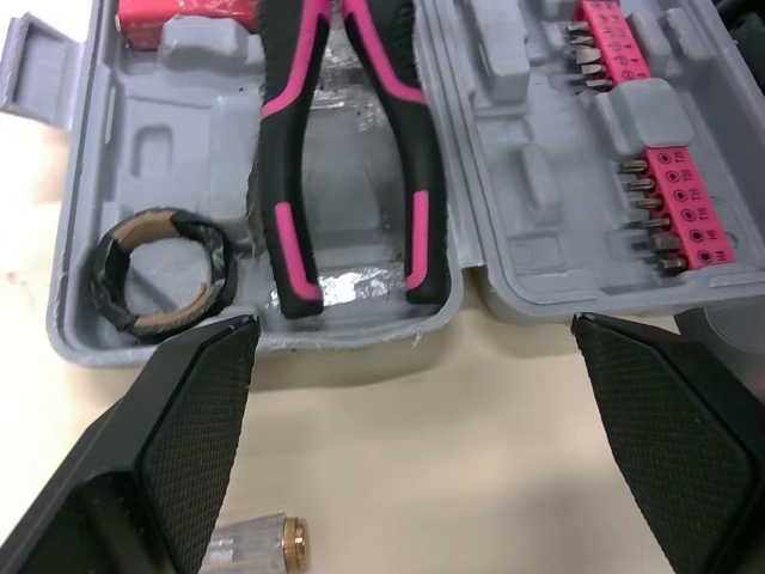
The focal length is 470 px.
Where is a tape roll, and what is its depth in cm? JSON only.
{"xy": [150, 226], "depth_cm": 15.0}
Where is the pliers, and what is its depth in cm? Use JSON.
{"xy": [293, 24], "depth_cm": 12.4}
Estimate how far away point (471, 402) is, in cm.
14.9
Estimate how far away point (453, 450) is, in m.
0.143
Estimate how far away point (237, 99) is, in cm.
17.4
